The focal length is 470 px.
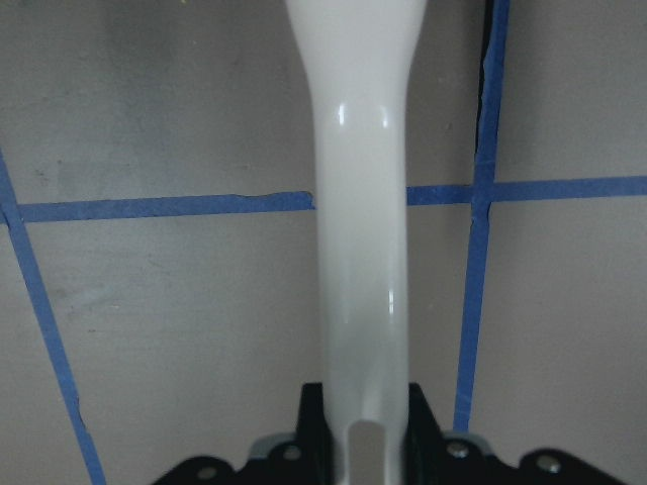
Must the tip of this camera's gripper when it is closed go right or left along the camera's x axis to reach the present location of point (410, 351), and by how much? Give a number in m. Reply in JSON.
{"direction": "right", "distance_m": 0.037}

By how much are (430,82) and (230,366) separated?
18.7cm

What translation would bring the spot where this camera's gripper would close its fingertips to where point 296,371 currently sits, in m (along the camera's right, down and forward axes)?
(-0.029, 0.017, 0.114)

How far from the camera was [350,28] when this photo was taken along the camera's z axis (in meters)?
0.11

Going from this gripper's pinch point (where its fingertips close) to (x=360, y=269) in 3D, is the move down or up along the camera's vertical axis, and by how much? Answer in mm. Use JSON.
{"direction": "up", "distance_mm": 51}

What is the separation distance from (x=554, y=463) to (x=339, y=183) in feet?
0.26

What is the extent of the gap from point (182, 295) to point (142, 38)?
12.8 centimetres

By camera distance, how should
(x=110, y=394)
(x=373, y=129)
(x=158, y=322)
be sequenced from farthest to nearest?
(x=110, y=394) > (x=158, y=322) > (x=373, y=129)

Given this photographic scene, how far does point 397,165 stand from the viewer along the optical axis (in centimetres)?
12.0

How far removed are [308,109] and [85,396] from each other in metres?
0.22

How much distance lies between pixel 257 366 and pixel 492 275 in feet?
0.46

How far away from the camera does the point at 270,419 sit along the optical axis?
11.39 inches

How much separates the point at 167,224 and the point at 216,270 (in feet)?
0.11

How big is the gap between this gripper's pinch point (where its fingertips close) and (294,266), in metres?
0.10

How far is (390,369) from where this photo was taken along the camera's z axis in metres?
0.12

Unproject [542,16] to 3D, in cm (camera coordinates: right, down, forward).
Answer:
(9.2, -9.7, 19.9)

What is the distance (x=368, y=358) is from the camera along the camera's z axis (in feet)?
0.40

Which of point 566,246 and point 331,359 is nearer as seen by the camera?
point 331,359

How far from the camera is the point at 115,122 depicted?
0.22 m

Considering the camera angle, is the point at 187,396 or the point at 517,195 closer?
the point at 517,195

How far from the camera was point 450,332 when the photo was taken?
0.862ft

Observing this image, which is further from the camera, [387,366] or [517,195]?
[517,195]

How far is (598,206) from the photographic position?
9.14 inches

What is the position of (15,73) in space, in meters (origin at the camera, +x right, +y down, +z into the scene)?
(-0.139, -0.077, 0.210)

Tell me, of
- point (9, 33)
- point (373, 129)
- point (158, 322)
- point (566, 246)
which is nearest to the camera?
point (373, 129)

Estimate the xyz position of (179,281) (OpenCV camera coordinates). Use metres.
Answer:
(-0.078, 0.020, 0.251)

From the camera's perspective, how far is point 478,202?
232mm
